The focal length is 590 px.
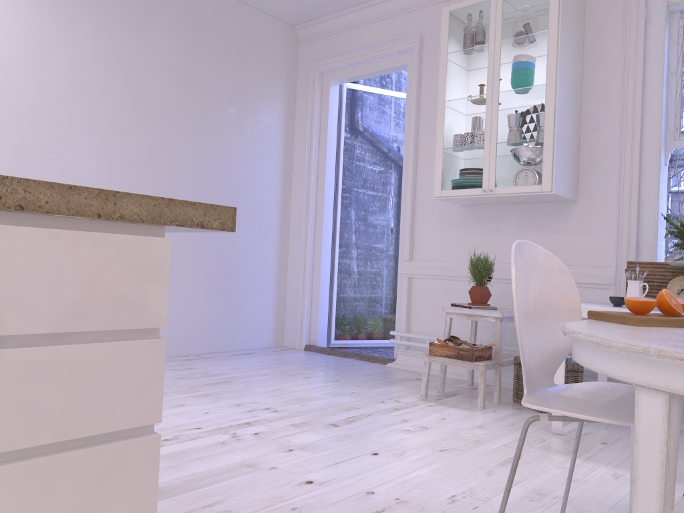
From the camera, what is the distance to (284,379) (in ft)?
12.6

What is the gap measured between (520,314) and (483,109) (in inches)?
97.8

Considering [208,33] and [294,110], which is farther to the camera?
[294,110]

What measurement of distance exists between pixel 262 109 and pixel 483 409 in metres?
3.21

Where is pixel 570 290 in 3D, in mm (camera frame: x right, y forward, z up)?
(665, 1728, -100)

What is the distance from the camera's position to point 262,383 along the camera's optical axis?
145 inches

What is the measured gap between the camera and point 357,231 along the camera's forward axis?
548 centimetres

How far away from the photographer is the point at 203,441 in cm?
244

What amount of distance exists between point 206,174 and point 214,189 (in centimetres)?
14

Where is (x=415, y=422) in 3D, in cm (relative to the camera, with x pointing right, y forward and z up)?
(36, 292, -82)

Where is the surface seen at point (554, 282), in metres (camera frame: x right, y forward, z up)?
(0.61, 1.70, -0.07)

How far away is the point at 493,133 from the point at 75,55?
2.78 meters

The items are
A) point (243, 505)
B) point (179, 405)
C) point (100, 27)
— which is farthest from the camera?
point (100, 27)

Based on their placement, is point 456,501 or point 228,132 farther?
point 228,132

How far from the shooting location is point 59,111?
3.86m

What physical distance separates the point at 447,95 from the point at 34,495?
142 inches

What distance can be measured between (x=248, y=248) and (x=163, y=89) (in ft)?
4.78

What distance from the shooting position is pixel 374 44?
4885mm

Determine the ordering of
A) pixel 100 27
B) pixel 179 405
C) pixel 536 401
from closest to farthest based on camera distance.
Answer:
pixel 536 401
pixel 179 405
pixel 100 27

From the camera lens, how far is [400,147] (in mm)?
5664

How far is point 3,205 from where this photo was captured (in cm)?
78

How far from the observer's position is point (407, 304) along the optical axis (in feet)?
14.8
